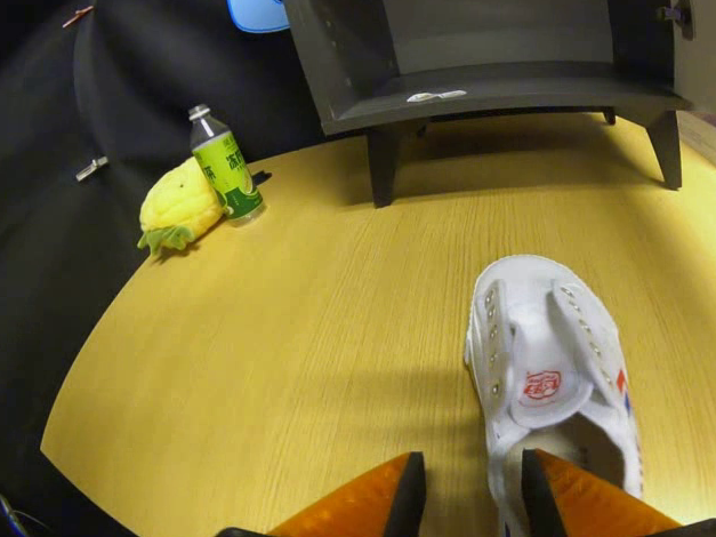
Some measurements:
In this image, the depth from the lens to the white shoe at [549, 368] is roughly 13.8 cm.
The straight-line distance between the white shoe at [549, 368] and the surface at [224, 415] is 24.0 cm.
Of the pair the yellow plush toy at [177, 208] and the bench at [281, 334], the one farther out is the yellow plush toy.
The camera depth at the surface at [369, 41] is 39.7 cm.
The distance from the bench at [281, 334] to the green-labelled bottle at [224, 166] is 27.6 cm.
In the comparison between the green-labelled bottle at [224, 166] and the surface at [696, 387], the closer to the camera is the surface at [696, 387].
